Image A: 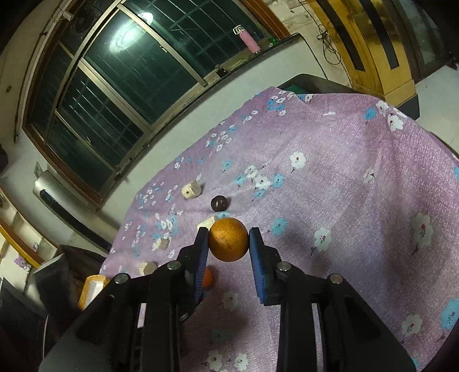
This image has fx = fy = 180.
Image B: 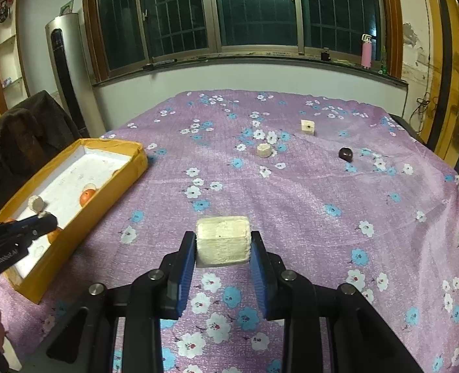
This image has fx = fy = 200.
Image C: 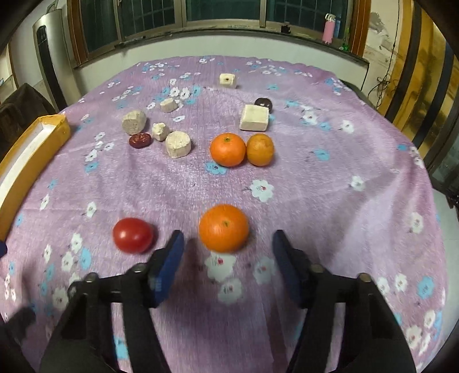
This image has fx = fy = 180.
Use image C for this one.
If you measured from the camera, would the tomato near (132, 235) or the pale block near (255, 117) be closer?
Between the tomato near (132, 235) and the pale block near (255, 117), the one closer to the camera is the tomato.
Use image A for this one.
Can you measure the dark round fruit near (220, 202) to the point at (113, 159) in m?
Measured in 3D, the distance from the dark round fruit near (220, 202) to the point at (113, 159) is 1.820 m.
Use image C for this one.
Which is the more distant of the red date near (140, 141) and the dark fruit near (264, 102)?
In terms of distance to the camera, between the red date near (140, 141) and the dark fruit near (264, 102) the larger belongs to the dark fruit.
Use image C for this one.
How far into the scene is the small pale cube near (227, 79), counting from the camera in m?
Measured from the camera, the small pale cube near (227, 79) is 0.281 m away.
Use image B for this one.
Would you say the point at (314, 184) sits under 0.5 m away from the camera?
Yes
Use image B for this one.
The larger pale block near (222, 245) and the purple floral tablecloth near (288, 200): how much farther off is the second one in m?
The extra depth of the purple floral tablecloth near (288, 200) over the larger pale block near (222, 245) is 0.147 m.
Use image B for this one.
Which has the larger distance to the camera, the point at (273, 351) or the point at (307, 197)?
Looking at the point at (273, 351) and the point at (307, 197), the one further back is the point at (307, 197).
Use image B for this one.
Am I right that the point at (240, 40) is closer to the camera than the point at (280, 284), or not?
No
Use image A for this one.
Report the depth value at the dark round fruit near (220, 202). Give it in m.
The range from the camera to the dark round fruit near (220, 202) is 0.273 m.
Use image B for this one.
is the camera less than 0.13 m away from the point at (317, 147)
No
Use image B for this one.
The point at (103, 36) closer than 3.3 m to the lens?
Yes
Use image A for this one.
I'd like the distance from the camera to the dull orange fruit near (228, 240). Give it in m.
As far as I can tell, the dull orange fruit near (228, 240) is 0.109 m from the camera.
